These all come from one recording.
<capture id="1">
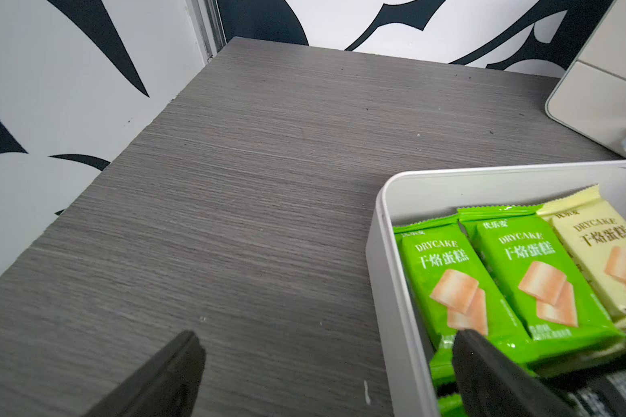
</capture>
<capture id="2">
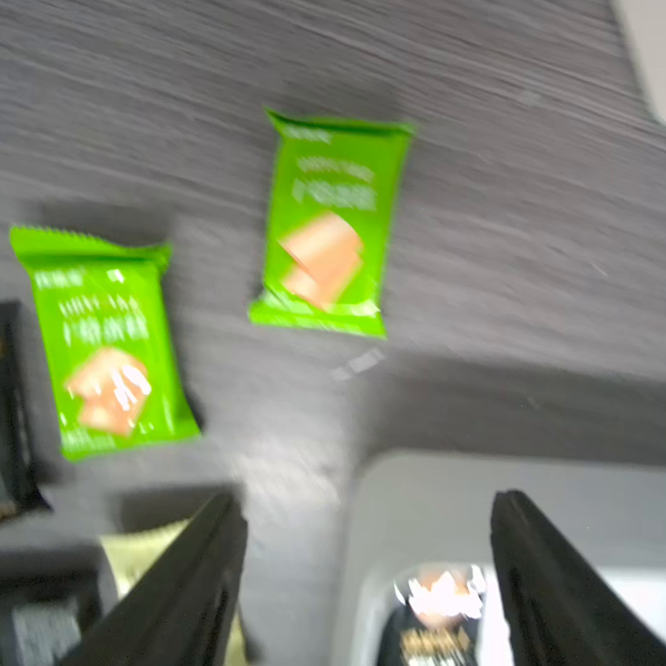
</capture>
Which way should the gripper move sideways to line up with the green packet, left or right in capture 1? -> right
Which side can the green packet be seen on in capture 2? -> left
